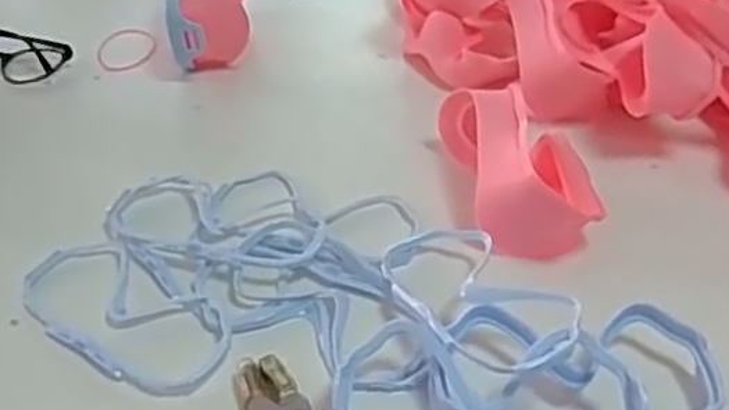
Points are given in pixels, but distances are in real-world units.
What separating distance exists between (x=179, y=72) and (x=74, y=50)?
0.328 ft

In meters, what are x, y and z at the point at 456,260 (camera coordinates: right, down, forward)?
(0.059, 0.036, 0.577)

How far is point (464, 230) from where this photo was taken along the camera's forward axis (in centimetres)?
59.1

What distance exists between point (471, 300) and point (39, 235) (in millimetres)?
320

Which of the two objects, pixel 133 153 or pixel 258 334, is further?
pixel 133 153

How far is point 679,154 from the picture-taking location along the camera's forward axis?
660mm

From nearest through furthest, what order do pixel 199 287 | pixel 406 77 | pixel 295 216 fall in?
pixel 199 287, pixel 295 216, pixel 406 77

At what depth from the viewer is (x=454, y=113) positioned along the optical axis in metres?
0.64

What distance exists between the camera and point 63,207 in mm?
644

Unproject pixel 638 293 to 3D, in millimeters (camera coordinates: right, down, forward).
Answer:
(182, 59, 602)

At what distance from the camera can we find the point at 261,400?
0.47 meters

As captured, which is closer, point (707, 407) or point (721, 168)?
point (707, 407)

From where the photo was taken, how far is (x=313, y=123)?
0.75 metres

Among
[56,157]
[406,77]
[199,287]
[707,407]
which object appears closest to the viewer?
[707,407]

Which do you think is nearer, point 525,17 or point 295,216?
point 295,216

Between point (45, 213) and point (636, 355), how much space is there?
1.368ft

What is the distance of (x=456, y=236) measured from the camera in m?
0.58

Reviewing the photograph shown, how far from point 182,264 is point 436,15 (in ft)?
1.03

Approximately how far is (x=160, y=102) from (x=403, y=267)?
0.889 ft

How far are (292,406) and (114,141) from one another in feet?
1.01

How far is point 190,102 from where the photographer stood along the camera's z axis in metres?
0.72

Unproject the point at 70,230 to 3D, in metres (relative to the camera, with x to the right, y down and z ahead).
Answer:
(-0.214, 0.018, 0.631)

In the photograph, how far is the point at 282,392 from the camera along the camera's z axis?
0.48 metres
